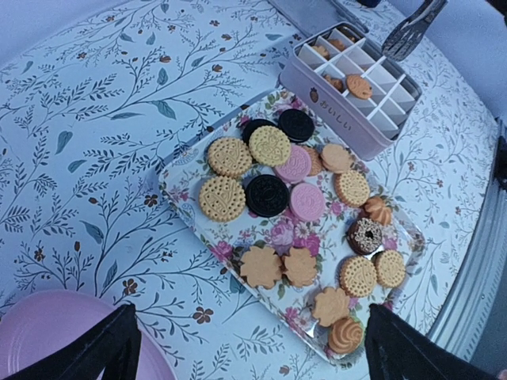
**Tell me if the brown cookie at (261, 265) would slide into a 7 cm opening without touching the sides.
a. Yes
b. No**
a

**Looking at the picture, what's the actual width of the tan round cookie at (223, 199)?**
5 cm

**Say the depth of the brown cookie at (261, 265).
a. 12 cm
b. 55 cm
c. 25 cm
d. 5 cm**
c

